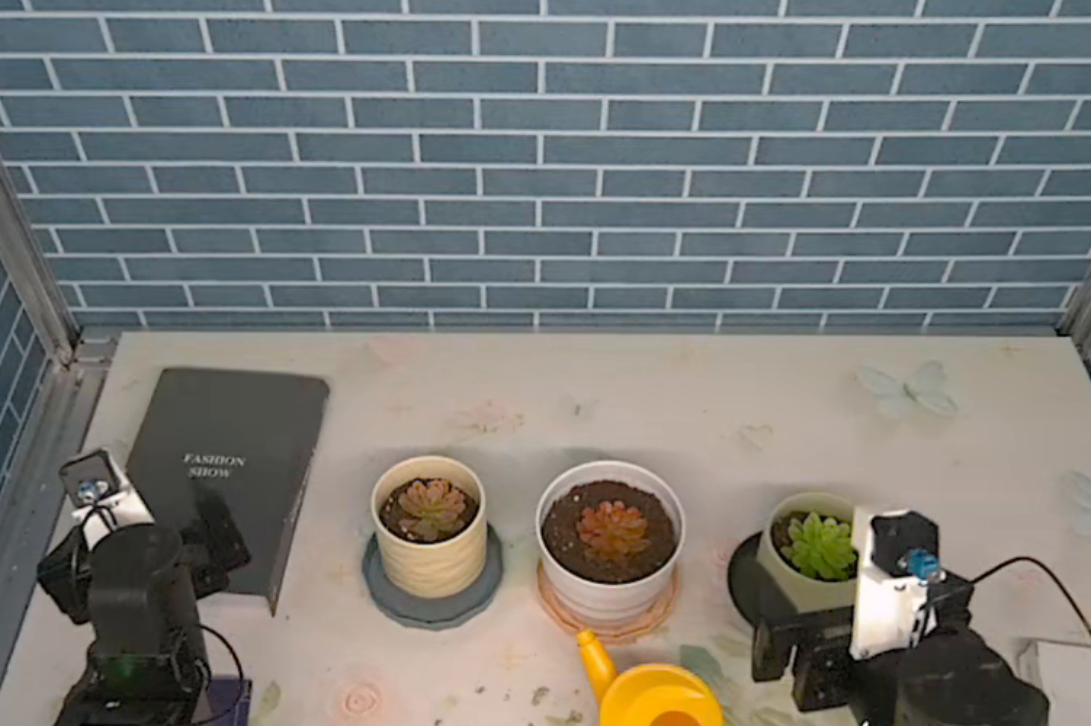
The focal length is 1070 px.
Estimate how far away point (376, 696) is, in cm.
95.1
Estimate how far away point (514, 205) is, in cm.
114.1
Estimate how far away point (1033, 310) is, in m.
1.266
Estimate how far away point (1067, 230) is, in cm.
116.8
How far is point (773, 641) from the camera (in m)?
0.660
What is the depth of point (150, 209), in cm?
113.3
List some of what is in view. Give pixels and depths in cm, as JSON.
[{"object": "pink-green succulent", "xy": [422, 508], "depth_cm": 97.1}, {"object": "red succulent", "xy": [616, 530], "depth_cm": 93.5}, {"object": "cream ribbed plant pot", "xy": [429, 510], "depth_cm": 96.9}, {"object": "grey-blue saucer", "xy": [427, 613], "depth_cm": 99.1}]
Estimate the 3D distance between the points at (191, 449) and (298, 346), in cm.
19.6
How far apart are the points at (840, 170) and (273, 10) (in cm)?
58.0
